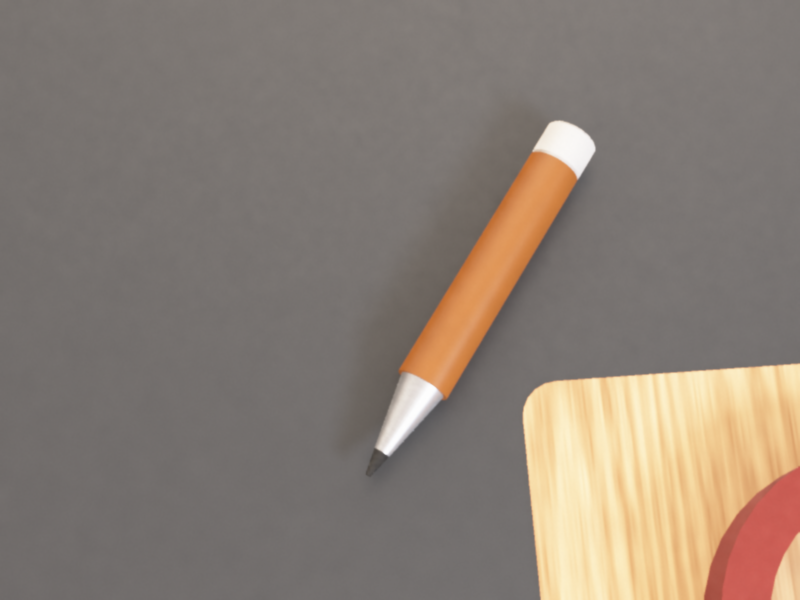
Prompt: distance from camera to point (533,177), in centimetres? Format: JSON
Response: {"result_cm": 43.3}

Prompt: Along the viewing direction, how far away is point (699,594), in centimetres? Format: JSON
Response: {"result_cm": 41.4}

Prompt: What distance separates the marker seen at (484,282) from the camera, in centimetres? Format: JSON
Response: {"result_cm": 42.3}

